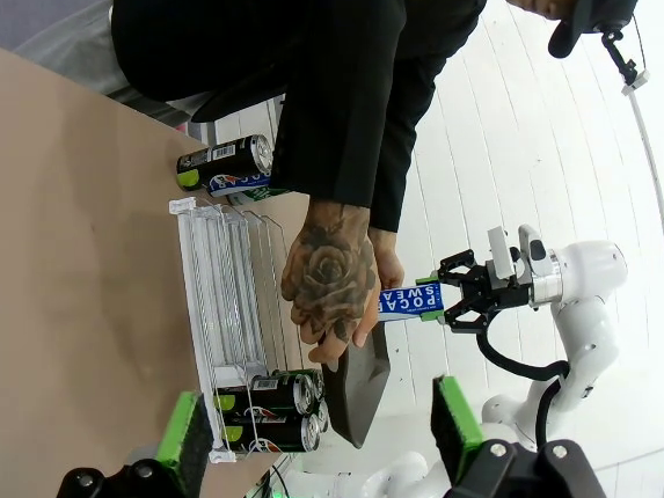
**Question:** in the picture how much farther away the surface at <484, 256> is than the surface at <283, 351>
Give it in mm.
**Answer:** It's 1152 millimetres farther away.

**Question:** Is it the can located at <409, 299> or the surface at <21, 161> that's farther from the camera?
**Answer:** I think the can located at <409, 299>.

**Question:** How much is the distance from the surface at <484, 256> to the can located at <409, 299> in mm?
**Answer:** About 1513 millimetres apart.

